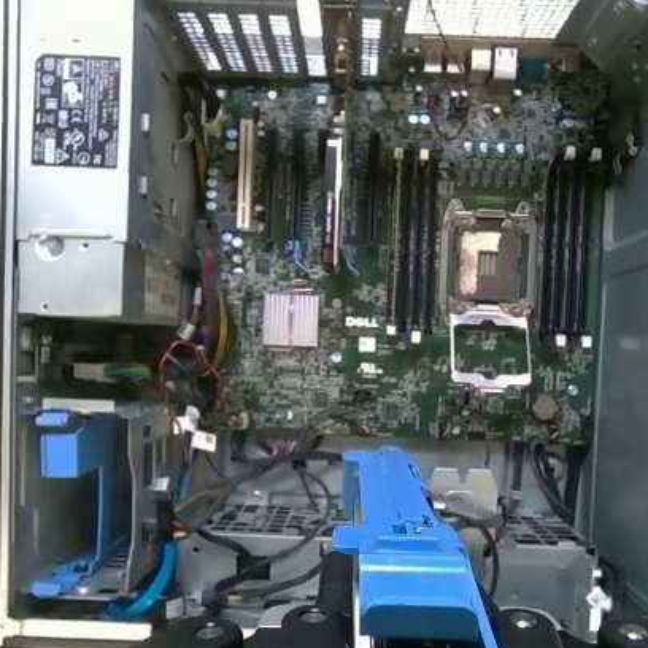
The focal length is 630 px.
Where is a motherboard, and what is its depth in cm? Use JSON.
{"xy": [405, 226], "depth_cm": 50.9}
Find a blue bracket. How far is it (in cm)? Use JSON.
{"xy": [416, 578], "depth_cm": 11.0}
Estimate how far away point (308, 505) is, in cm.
52.7
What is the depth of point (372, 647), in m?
0.11
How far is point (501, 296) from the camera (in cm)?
51.2
